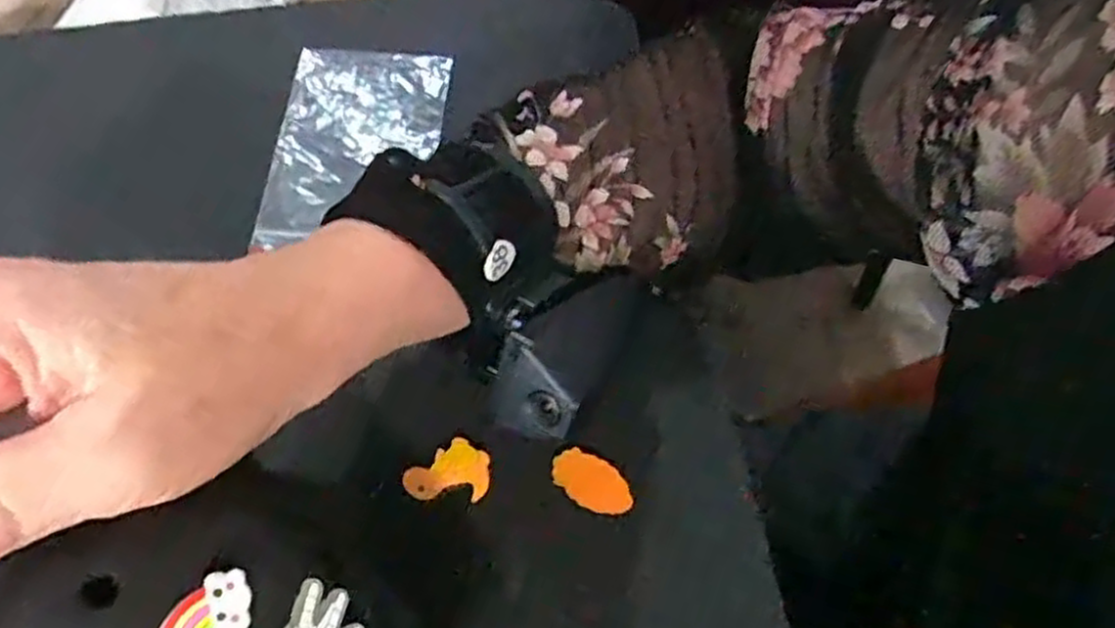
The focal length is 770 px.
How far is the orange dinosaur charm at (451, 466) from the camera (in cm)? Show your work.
Edges: (401, 477), (491, 477)
Real size: about 3.3 cm
Size in the image = 491 - 401 = 90 px
Depth = focal length * real size / size in the image = 770 * 3.3 / 90 = 28.2 cm
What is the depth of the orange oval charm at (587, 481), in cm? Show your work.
Edges: (552, 461), (633, 505)
Real size: about 3.4 cm
Size in the image = sqrt((633 - 552)^2 + (505 - 461)^2) = 92 px
Depth = focal length * real size / size in the image = 770 * 3.4 / 92 = 28.5 cm
